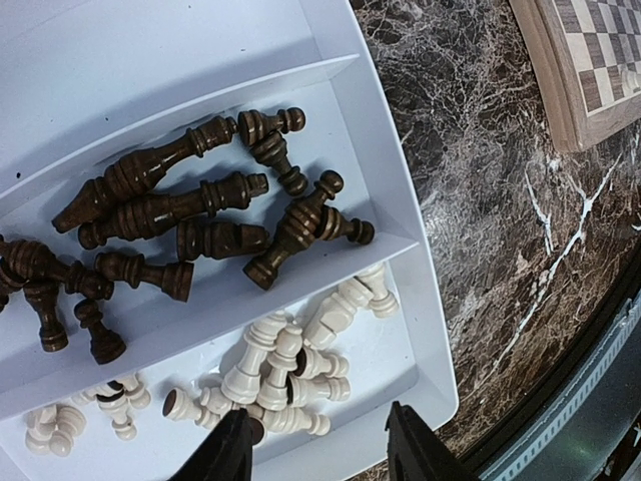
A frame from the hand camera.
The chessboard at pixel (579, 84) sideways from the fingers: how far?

Right 185 millimetres.

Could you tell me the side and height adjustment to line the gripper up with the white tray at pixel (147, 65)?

Left 73 millimetres, up 106 millimetres.

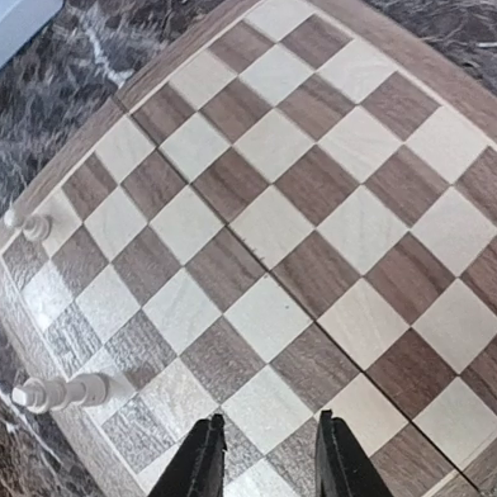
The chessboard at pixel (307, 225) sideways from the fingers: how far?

Right 17 millimetres.

